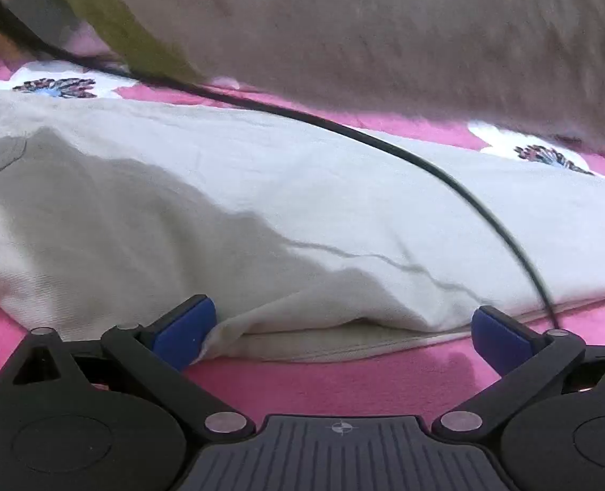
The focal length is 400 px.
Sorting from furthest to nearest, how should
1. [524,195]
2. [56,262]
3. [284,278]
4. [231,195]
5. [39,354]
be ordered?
[524,195]
[231,195]
[284,278]
[56,262]
[39,354]

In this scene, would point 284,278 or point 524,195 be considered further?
point 524,195

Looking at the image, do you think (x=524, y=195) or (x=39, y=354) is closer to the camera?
(x=39, y=354)

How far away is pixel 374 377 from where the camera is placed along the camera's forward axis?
14.2 cm

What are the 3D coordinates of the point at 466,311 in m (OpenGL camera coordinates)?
(0.074, -0.031, -0.170)

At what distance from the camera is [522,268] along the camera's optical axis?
0.205 m

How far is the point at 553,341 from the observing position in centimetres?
8.6

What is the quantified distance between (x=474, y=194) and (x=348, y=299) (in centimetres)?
16.8

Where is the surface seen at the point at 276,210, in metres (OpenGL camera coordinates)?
(-0.014, 0.019, -0.215)

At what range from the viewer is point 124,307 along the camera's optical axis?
139 millimetres

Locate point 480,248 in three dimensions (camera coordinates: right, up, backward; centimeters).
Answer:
(10.2, -0.3, -21.6)

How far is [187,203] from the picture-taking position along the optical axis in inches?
7.79

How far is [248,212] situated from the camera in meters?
0.208

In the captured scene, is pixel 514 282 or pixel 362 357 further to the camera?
pixel 514 282

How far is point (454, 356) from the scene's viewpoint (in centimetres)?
15.3

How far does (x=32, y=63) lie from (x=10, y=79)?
5.5 cm

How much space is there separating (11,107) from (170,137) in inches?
6.14

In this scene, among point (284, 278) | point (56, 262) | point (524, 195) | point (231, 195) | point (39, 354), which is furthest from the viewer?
point (524, 195)

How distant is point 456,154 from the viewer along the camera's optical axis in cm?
32.7

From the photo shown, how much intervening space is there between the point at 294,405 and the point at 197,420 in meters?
0.070

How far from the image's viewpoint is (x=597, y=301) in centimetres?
19.0

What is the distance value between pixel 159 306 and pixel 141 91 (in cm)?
31.4
